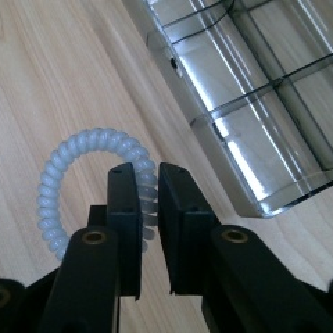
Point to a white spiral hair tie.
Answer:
(52,188)

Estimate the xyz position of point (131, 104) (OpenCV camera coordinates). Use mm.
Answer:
(-23, -40, 197)

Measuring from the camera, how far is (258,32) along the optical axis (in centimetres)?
21.8

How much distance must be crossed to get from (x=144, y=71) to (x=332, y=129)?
128mm

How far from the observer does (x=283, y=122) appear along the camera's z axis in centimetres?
20.9

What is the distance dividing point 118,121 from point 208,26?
0.09 meters

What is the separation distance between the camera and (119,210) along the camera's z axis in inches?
2.86

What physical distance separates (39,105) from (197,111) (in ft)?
0.34

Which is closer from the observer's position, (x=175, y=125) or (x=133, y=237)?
(x=133, y=237)

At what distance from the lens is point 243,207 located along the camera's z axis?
0.605 ft

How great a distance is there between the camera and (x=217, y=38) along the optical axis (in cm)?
21.2

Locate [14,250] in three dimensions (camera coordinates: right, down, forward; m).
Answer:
(-0.092, 0.051, 0.171)

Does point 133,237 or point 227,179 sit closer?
point 133,237

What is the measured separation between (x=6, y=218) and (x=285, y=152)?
0.593ft

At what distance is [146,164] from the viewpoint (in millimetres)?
105

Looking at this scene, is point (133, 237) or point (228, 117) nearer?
point (133, 237)

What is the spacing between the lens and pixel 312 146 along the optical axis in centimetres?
20.9

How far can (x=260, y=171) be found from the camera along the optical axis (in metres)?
0.20
